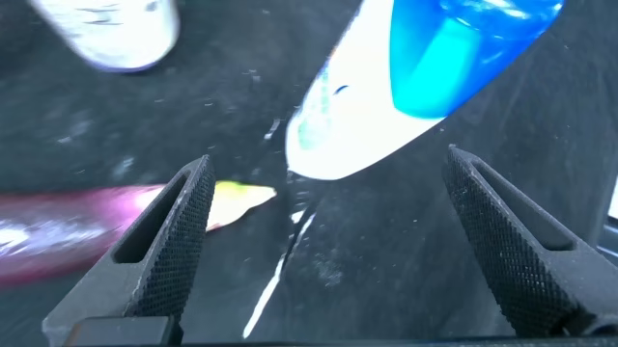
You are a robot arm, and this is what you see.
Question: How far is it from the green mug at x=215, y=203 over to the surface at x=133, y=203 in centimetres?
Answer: Green mug not visible

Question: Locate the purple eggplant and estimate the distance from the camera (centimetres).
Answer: x=67, y=226, 14.6 centimeters

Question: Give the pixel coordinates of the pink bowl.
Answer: No pink bowl in this image

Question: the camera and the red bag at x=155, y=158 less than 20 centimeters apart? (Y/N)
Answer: Not in the image

